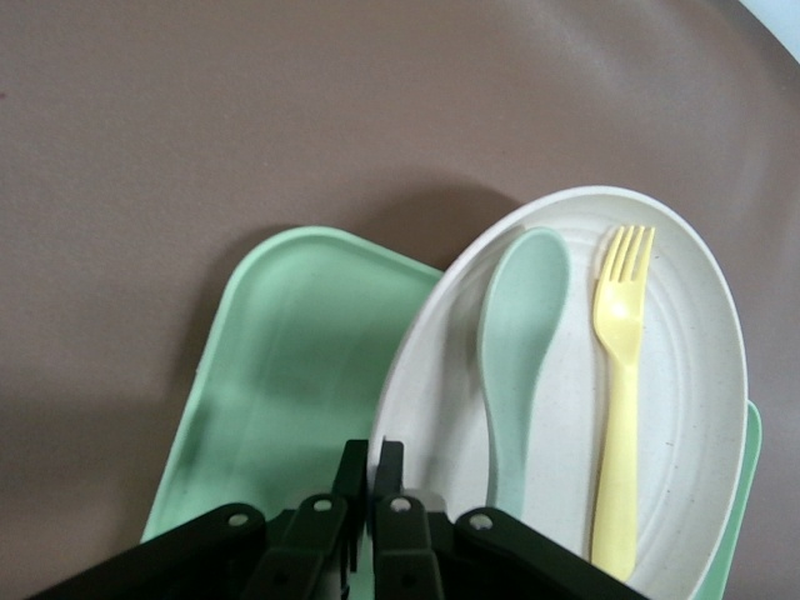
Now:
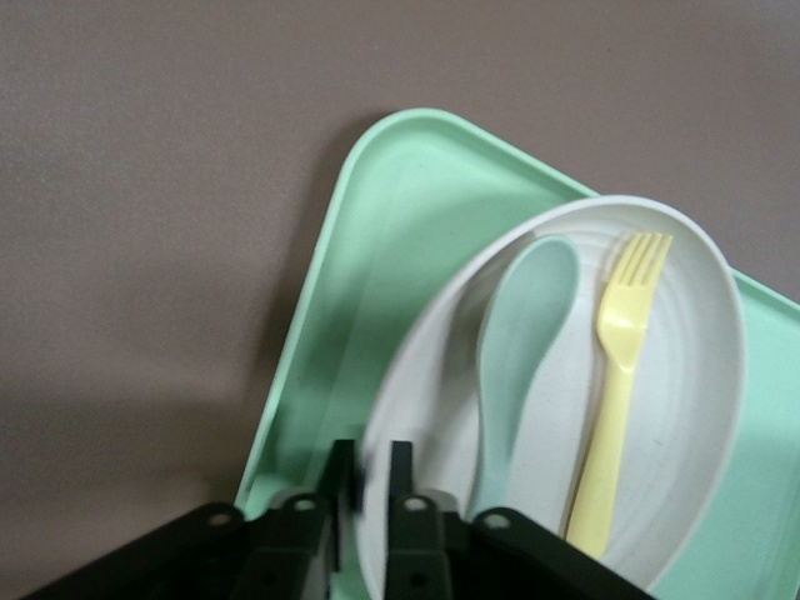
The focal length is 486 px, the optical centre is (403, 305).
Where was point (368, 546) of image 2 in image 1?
out of view
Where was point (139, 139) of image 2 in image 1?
[7, 269]
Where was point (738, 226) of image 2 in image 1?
hidden
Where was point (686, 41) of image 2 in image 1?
[579, 141]
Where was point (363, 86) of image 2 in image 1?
[251, 203]
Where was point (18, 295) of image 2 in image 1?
out of view
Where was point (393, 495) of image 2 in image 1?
on the gripper
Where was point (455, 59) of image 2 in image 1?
[347, 171]
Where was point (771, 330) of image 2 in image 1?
hidden
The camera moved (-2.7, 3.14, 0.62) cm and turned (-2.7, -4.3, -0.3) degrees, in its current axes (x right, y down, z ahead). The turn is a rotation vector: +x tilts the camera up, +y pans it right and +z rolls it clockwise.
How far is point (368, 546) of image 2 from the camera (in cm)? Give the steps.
Match in image 1: out of view, so can't triangulate
Depth ≈ 14.7 cm
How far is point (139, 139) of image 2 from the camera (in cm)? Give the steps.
Match in image 1: (7, 269)
Lens distortion: small
Corrected for the turn = (7, 269) rotated by (2.7, 4.3, 0.3) degrees = (63, 247)
Shift in y = 247 − 139 = 108 px
Pixels from centre = 247 − 305 = -58 px
Depth = (focal length × move down − pixels from centre × move ahead) / shift = (486 × 3.14 − (-58) × 0.62) / 108 = (1526.04 − (-35.96)) / 108 = 1562 / 108 = 14.5 cm
